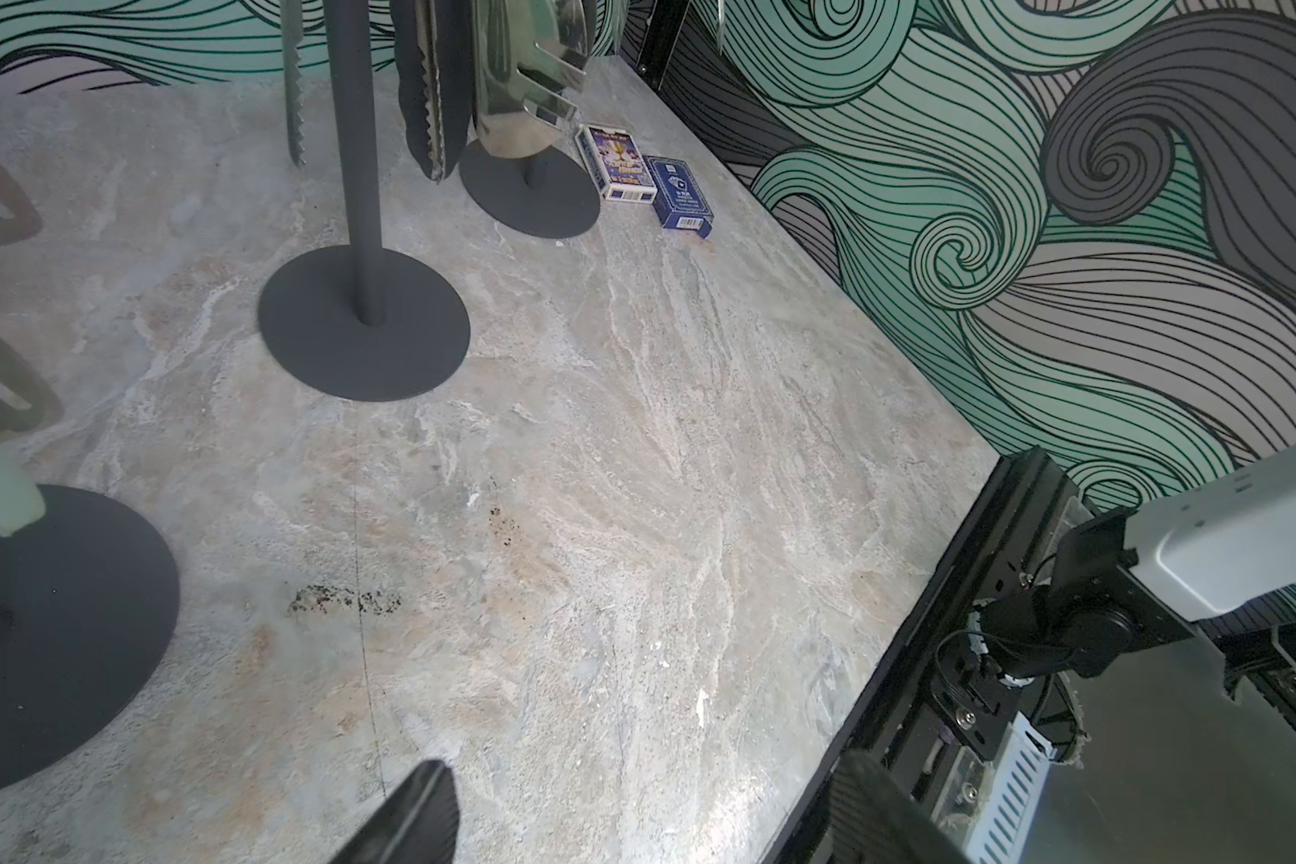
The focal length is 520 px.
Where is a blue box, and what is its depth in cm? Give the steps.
Location: (682, 208)
Opposite edges: (656, 156), (693, 231)
Size in the image = √((693 - 656)² + (231 - 156)²) = 84 px
True size ≈ 10.3 cm
Distance = focal length · true size / size in the image = 520 · 10.3 / 84 = 63.8 cm
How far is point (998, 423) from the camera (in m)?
0.684
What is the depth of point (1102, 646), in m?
0.362
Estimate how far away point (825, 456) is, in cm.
51.5
